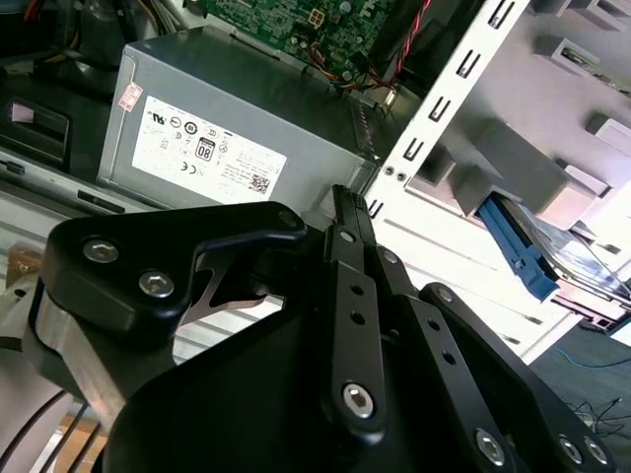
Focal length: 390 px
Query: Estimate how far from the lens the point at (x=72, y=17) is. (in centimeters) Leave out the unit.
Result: 30.0
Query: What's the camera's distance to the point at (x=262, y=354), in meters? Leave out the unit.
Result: 0.075
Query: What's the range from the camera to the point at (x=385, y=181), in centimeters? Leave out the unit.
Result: 20.0
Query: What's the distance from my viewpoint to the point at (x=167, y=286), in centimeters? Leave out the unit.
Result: 7.4
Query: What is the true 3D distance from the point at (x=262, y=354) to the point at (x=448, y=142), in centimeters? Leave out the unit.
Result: 33.3
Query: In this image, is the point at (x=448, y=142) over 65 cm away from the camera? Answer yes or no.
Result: No
